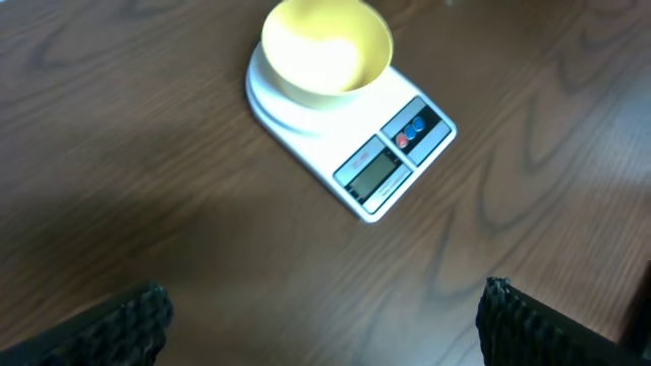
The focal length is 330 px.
the depth at the pale yellow bowl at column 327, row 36? (Unit: inches) 13.7
Tell me the along-axis distance from the gripper's tips to the white scale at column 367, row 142. (Unit: inches) 9.9
For this frame, decide whether the end effector is aligned with the white scale to within 1.3 in. No
Self-check: in my camera frame, up or down to aim at the pale yellow bowl? up
